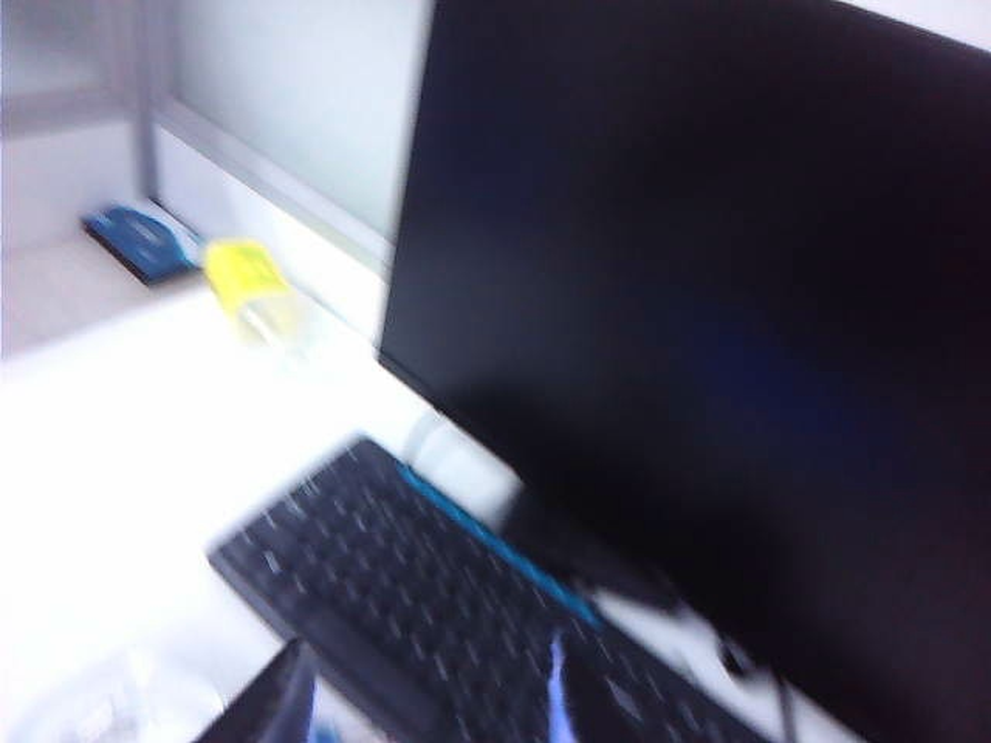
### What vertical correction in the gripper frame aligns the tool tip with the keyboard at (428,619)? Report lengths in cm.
29.3 centimeters down

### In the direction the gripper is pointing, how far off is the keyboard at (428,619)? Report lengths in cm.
23.9 centimeters

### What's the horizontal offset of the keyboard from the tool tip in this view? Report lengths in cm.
4.5 centimeters to the left

